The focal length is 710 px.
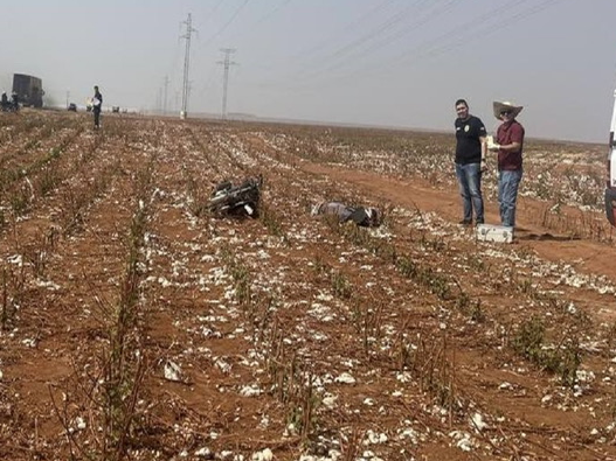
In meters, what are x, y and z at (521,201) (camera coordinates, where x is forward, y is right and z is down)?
(18.87, 5.73, -0.78)

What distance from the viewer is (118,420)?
420 cm

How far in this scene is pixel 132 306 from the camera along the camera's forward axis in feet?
21.6

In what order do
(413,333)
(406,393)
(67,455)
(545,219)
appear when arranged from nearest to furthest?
1. (67,455)
2. (406,393)
3. (413,333)
4. (545,219)

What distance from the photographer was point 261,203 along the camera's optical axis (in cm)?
1372

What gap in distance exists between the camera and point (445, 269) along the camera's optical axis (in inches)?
381

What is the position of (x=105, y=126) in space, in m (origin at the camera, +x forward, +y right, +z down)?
(41.54, -11.67, -6.01)

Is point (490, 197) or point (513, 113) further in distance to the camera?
point (490, 197)

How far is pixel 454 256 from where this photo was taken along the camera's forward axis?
1060 cm

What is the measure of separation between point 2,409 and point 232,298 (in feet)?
10.3

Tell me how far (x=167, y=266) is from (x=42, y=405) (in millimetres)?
4187

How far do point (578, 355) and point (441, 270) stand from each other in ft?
12.5

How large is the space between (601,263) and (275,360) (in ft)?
23.0

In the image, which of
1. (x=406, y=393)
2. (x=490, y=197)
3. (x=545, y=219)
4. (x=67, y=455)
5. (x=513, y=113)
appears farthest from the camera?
(x=490, y=197)

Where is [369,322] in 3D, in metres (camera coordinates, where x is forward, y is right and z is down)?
(6.86, 0.60, 0.89)

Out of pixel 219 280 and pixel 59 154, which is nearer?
pixel 219 280

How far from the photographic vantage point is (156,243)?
10195 millimetres

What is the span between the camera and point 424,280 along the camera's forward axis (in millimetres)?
8623

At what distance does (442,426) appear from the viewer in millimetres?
4745

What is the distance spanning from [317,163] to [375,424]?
22.8 metres

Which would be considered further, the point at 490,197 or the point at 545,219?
the point at 490,197

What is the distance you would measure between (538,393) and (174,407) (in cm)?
275

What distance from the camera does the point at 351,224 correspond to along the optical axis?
12288 millimetres
